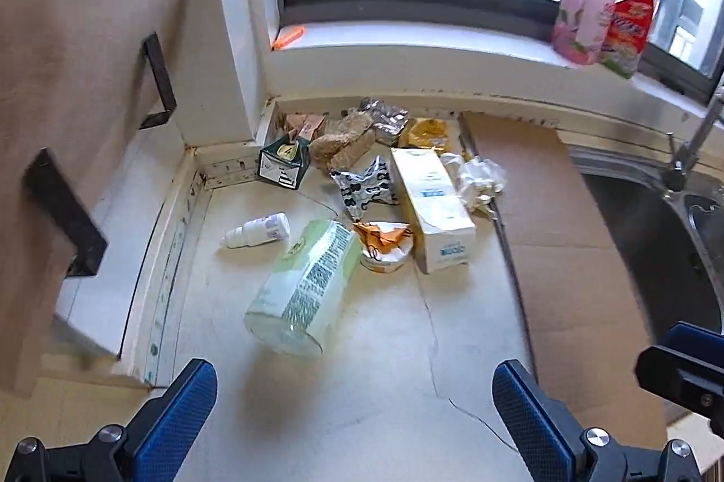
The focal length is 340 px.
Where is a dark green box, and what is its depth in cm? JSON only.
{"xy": [284, 165], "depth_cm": 35.4}
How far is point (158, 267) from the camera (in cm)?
28.8
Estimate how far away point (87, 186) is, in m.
0.159
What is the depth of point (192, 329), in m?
0.287
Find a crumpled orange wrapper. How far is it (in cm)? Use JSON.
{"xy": [386, 239], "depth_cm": 30.8}
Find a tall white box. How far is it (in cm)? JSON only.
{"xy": [433, 209], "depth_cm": 30.3}
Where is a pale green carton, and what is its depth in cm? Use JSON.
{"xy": [305, 289], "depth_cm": 23.7}
